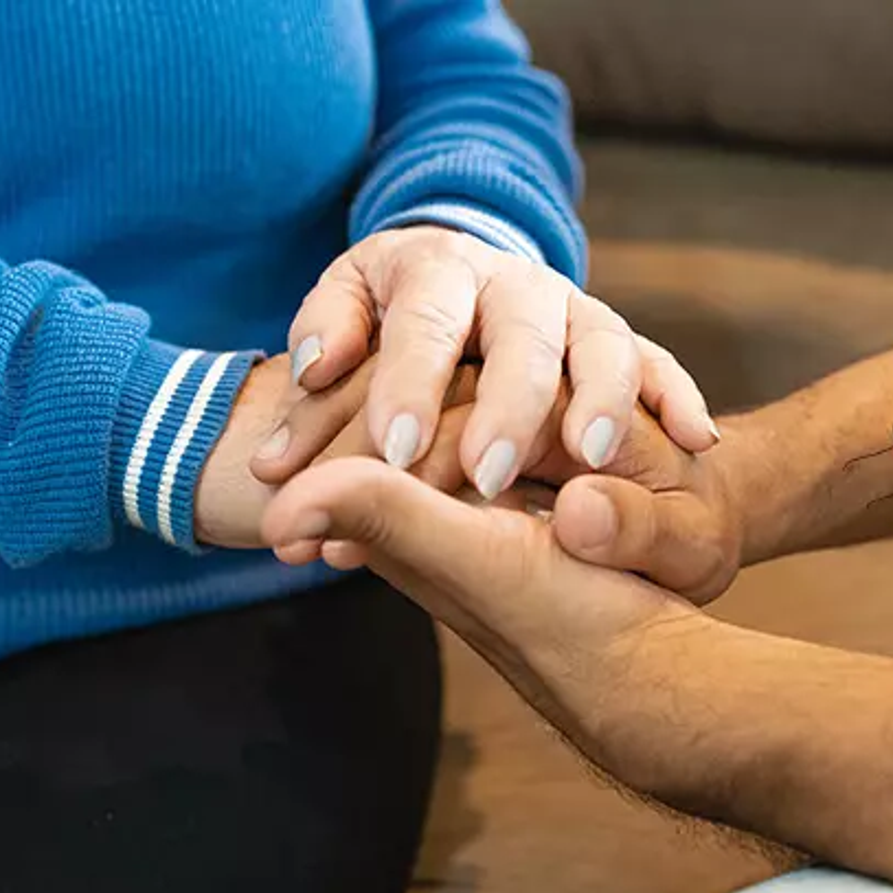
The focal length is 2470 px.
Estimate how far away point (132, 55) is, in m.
1.088
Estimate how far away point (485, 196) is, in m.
1.177
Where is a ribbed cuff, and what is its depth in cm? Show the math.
Location: (170, 435)
Edge pixels: (143, 529), (196, 349)
Apparent span = sqrt((196 - 143)**2 + (529 - 349)**2) = 188 px
True span ~ 8.0 cm
Depth = focal length * true span / apparent span = 2470 * 8.0 / 188 = 105.1 cm
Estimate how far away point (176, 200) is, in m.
1.115
